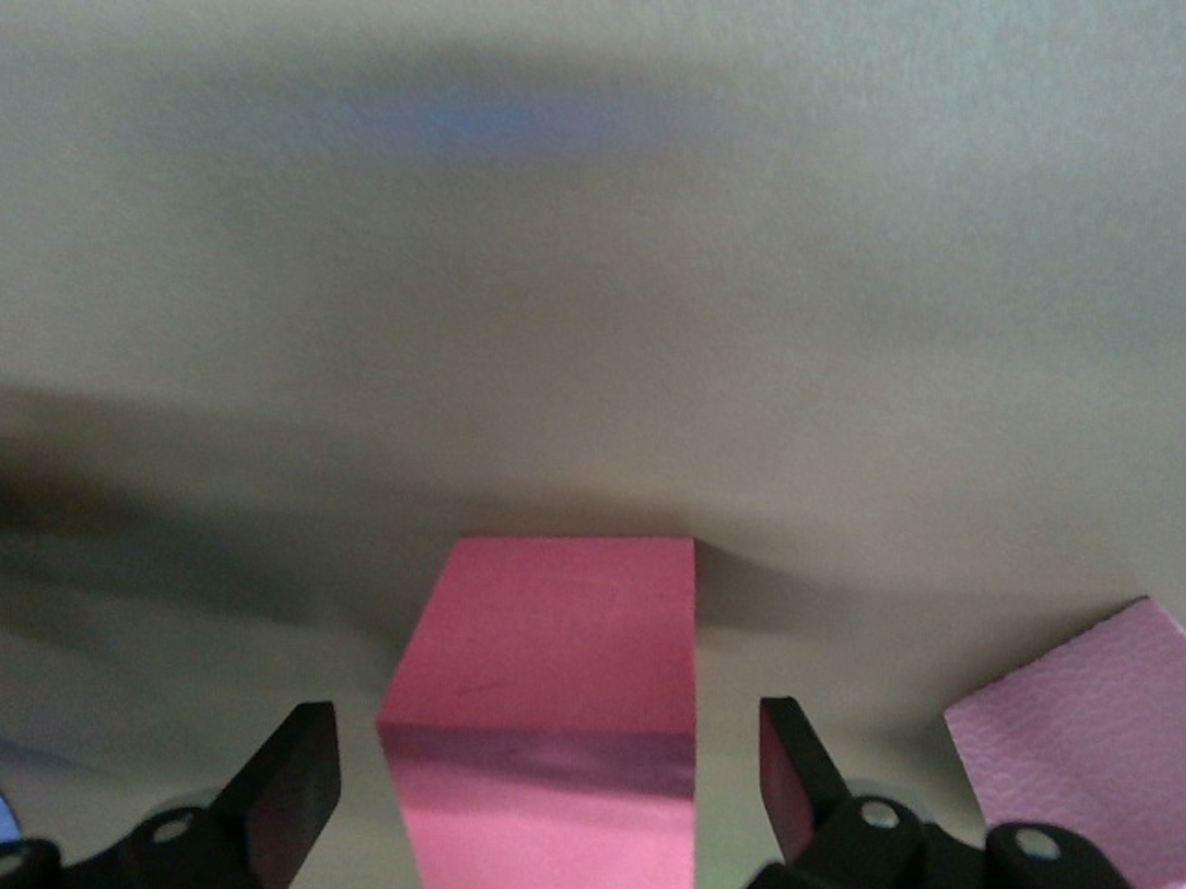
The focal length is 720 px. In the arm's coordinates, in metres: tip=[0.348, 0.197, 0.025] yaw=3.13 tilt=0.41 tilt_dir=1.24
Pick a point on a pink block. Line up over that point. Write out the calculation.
Pink block: pixel (538, 717)
Spot straight below the gripper: (550, 708)
Offset right in the image ~ 0.004 m
Offset up in the image ~ 0.029 m
Image right, in the arm's axes = (cos(yaw), sin(yaw)) = (cos(3.13), sin(3.13)) = (-1.000, 0.012)
Image up, in the arm's axes = (-sin(yaw), cos(yaw)) = (-0.012, -1.000)
Move = offset right * image right + offset up * image up = 0.004 * (-1.000, 0.012) + 0.029 * (-0.012, -1.000) = (-0.004, -0.029) m
Target = tip + move = (0.348, 0.197) + (-0.004, -0.029) = (0.344, 0.168) m
Distance to move = sqrt((-0.004)**2 + (-0.029)**2) = 0.029 m
Lined up before moving (within 0.02 m)? 0.029 >= 0.02, so no
